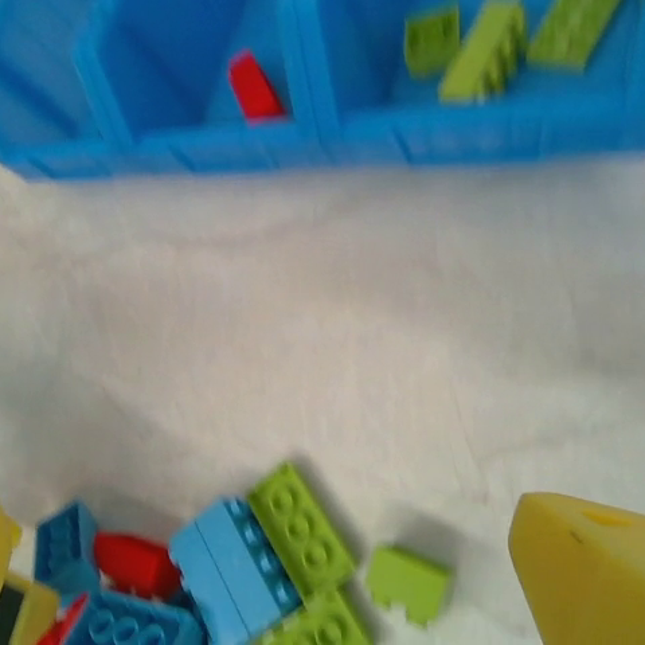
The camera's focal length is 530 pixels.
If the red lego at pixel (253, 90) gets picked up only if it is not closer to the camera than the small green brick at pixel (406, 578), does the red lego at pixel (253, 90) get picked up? Yes
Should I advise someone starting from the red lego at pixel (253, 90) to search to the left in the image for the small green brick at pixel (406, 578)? No
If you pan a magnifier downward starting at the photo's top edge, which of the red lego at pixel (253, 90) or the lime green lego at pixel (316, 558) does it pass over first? The red lego
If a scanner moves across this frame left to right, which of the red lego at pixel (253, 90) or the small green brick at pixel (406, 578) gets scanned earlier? The red lego
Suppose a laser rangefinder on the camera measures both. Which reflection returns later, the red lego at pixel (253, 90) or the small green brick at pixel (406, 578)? The red lego
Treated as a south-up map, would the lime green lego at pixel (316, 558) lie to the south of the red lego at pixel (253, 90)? No
